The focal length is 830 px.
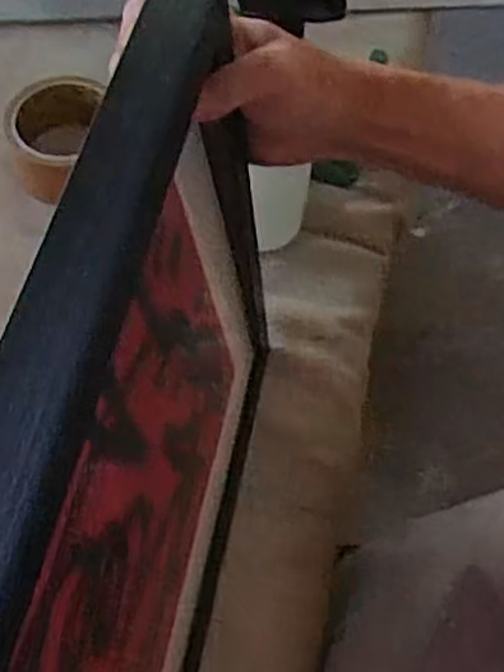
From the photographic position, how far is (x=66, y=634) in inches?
13.09

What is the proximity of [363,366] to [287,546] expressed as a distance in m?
0.140

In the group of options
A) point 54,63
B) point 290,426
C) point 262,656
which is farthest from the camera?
point 54,63

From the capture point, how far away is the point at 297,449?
1.859 ft

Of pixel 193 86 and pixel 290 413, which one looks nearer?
pixel 193 86

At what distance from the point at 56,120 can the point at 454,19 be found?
0.410 meters

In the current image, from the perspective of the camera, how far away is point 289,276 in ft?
2.043

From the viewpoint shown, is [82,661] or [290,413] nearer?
[82,661]

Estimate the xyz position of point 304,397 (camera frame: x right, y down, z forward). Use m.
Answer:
(0.036, 0.042, 0.581)

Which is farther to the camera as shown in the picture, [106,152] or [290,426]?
[290,426]

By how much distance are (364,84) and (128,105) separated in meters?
0.114

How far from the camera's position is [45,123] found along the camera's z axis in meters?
0.651

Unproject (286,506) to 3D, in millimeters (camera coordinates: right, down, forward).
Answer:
(21, 107, 538)

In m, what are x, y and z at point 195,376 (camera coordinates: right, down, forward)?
(-0.030, 0.021, 0.438)

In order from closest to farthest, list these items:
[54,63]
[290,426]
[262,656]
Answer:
[262,656] < [290,426] < [54,63]

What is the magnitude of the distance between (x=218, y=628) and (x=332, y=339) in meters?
0.208

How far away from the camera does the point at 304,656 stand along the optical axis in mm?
526

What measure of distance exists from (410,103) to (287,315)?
0.240 meters

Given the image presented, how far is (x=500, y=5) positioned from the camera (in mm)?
798

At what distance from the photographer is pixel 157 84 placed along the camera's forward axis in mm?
340

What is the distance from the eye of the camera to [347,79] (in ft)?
1.243

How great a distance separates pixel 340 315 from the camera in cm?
61.1

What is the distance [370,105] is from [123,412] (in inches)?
7.12
